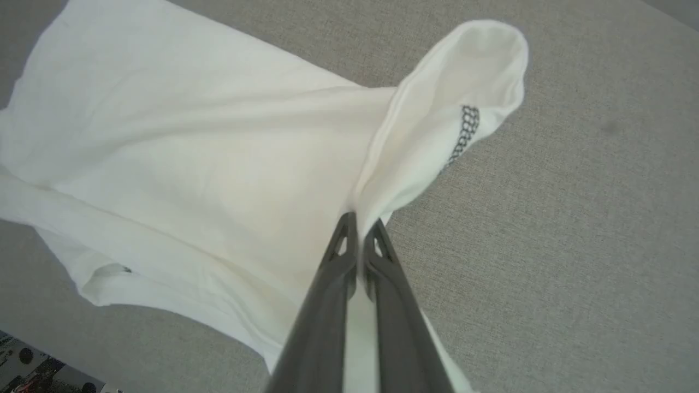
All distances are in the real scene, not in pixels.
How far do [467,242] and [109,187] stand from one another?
24.9 centimetres

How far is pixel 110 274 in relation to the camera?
0.179 m

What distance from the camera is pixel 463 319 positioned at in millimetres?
176

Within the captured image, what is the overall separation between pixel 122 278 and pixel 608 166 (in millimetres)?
358

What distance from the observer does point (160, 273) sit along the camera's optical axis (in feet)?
0.567

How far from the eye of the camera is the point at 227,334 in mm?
176

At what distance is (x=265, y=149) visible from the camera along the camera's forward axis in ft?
0.599

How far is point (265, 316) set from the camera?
167 mm

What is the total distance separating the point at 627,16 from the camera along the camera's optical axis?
0.223m

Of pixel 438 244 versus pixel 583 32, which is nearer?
pixel 438 244

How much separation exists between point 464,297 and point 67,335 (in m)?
0.273

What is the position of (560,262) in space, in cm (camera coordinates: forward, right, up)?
(18.4, 14.6, -4.8)

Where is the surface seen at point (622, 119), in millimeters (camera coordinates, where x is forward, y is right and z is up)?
(205, 215, 59)

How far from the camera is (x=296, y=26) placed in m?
0.196

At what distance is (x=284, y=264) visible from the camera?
176 mm

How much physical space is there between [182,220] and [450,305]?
7.36 inches

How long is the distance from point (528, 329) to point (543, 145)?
0.425 ft

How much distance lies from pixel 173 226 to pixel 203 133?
0.066 meters

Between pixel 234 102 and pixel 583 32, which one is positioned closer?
pixel 234 102

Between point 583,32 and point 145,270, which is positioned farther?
point 583,32

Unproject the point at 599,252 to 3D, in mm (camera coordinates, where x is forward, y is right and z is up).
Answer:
(187, 178, -41)
